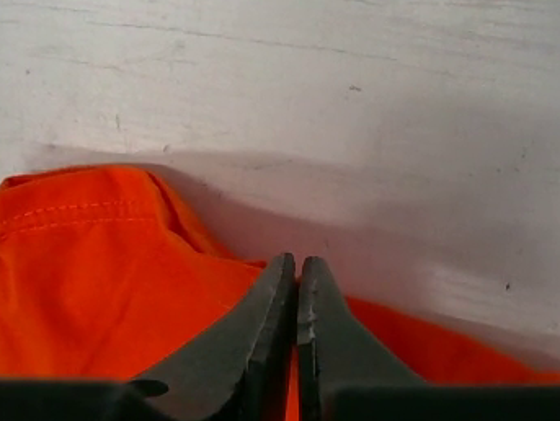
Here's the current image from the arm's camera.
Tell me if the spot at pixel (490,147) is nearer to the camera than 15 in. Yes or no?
Yes
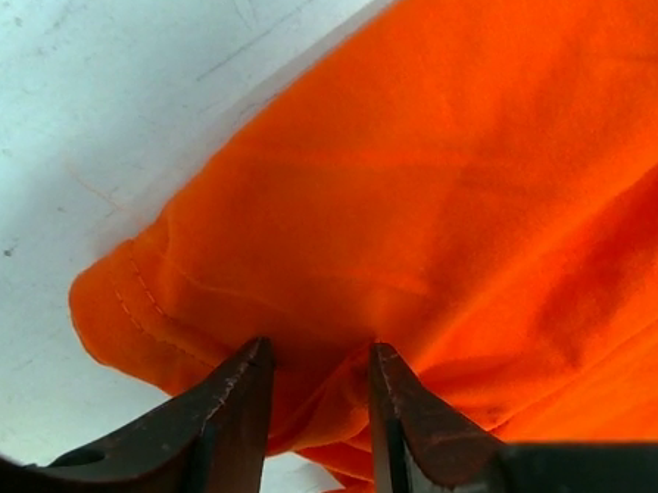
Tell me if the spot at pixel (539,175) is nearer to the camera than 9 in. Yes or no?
Yes
